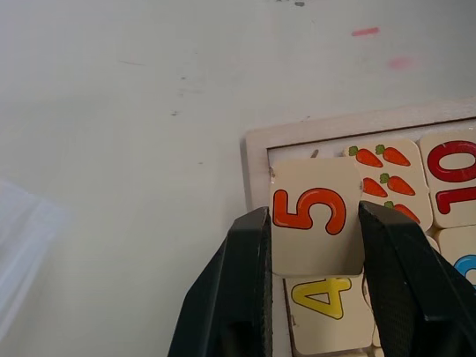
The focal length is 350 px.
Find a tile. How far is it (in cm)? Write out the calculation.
Position in the image: (471, 195)
Endpoints: (457, 131), (475, 224)
Span in pixels = sqrt((475 - 457)^2 + (224 - 131)^2) = 95 px
True span: about 3.5 cm
Depth = focal length * true span / span in pixels = 350 * 3.5 / 95 = 12.9 cm
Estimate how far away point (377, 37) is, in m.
0.147
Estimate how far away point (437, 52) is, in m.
0.143
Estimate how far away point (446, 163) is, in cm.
12.8
